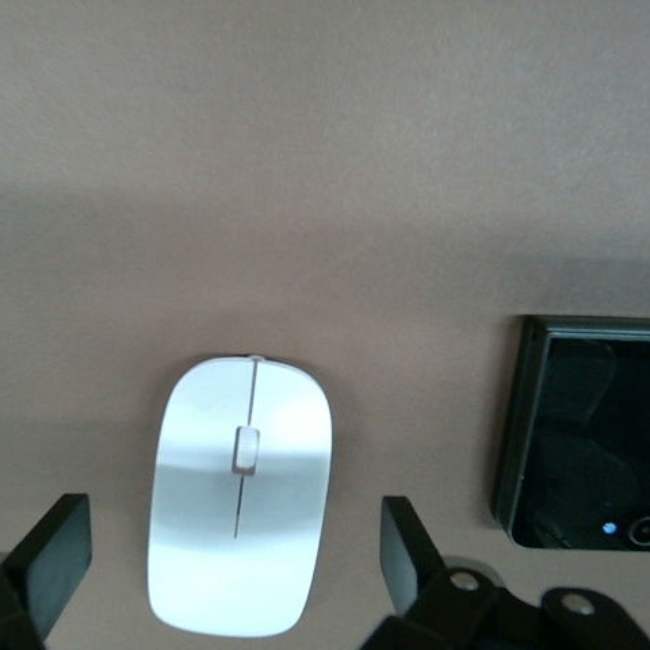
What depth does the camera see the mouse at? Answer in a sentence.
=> The mouse appears at a camera distance of 6.6 in.
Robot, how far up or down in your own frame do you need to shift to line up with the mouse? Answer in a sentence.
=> In the wrist view, the vertical jog that puts the tool tip in line with the mouse is 0.6 in up.
